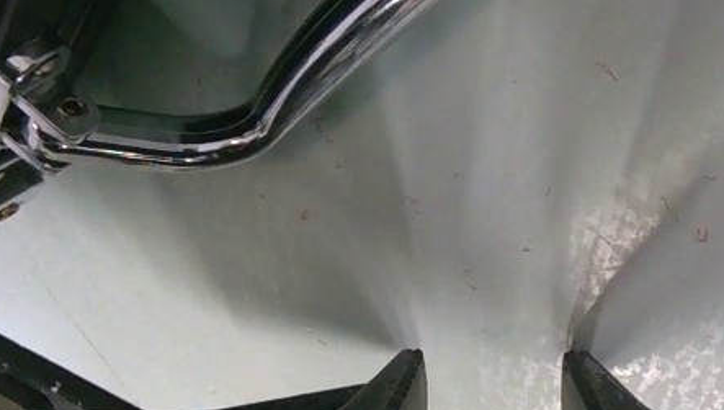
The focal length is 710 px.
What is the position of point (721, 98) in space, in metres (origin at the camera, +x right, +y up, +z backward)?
(0.050, 0.015, -0.092)

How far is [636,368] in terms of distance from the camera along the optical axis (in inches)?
5.19

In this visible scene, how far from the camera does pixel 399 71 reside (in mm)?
123

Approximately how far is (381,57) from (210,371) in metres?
0.158

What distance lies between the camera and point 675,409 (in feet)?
0.435

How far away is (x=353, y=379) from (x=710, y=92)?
13.3cm

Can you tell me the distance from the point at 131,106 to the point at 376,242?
0.064m

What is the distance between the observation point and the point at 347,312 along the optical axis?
17.8 centimetres

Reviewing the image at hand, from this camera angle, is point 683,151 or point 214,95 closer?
point 683,151

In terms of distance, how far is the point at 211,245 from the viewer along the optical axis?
19.4 centimetres

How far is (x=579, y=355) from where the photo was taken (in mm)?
130

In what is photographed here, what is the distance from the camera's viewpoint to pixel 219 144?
0.145 m

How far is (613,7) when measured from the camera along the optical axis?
0.094 meters

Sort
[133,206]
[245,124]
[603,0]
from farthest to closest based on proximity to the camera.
[133,206]
[245,124]
[603,0]

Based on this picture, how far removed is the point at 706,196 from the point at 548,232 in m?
0.031

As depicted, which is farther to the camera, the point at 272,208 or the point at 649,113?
the point at 272,208

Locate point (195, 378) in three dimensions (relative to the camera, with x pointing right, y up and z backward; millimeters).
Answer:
(-57, -61, -257)
